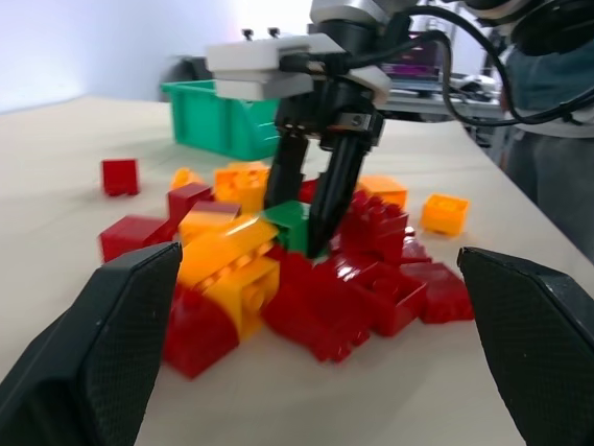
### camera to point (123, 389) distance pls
6.6 cm

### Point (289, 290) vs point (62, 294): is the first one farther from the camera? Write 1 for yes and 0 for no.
0

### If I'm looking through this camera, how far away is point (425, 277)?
22.5 cm

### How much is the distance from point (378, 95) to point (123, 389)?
22.6 cm

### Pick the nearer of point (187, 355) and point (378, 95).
point (187, 355)

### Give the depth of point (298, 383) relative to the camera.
16.7 cm

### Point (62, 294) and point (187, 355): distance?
10.0 cm

